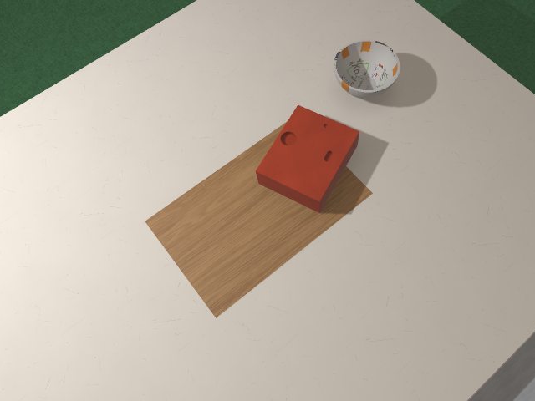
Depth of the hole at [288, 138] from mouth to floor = 0.008 meters
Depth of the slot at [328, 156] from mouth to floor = 0.006 meters
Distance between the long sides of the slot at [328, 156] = 0.011 meters
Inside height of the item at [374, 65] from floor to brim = 0.061 meters
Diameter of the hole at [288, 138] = 0.028 meters
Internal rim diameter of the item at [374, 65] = 0.114 meters
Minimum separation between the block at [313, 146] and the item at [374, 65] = 0.066 meters
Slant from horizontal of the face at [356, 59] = 60 degrees
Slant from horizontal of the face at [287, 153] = 0 degrees
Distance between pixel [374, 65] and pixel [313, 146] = 0.233 meters
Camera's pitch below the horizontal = 66 degrees
